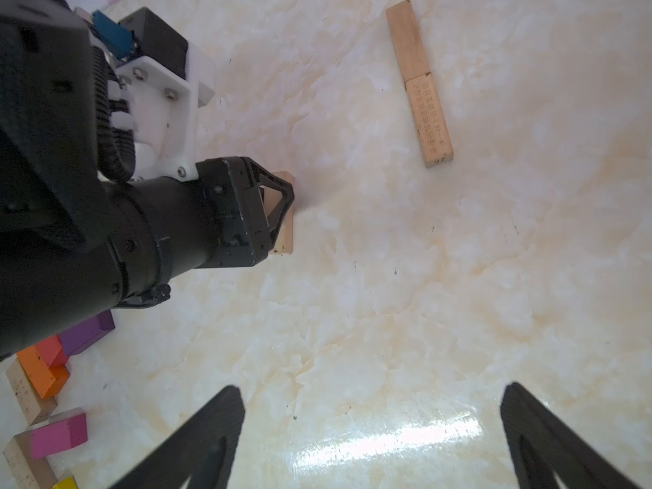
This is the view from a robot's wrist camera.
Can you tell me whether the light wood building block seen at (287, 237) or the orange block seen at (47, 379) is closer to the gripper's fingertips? The light wood building block.
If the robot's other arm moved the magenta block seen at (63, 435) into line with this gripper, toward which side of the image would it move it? Right.
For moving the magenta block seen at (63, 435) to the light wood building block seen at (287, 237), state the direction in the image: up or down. Up.
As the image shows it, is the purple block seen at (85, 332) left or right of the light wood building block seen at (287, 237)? Left.
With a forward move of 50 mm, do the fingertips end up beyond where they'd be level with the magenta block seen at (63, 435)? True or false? False.
